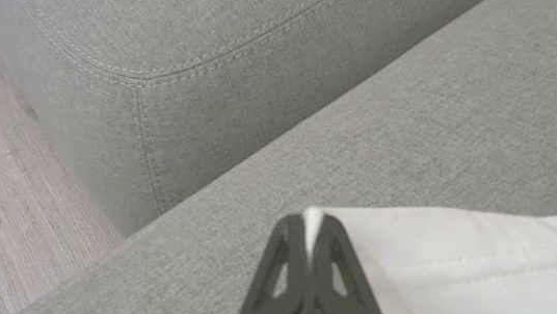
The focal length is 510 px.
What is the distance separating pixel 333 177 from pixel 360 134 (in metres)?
0.029

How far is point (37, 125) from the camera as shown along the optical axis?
766 millimetres

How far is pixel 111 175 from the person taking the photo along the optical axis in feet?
1.196

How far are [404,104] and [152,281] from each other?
14.0 centimetres

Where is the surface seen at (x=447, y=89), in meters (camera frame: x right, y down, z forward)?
(0.082, -0.032, 0.244)

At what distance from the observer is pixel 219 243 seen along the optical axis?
207 millimetres

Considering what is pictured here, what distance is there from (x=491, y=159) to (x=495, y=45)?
0.281ft

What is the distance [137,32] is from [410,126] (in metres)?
0.191

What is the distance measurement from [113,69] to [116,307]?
17.9 centimetres

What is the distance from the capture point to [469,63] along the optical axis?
255mm

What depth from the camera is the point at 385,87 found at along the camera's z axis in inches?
10.12

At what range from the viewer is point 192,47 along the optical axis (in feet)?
1.066

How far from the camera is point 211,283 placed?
19.4cm

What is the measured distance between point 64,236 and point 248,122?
0.417 metres

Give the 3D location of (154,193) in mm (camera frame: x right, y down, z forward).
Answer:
(-86, 26, 360)

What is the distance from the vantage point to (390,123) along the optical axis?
0.775 ft

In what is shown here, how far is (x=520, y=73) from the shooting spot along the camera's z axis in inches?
9.38

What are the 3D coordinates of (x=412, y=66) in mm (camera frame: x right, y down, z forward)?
(70, -48, 267)
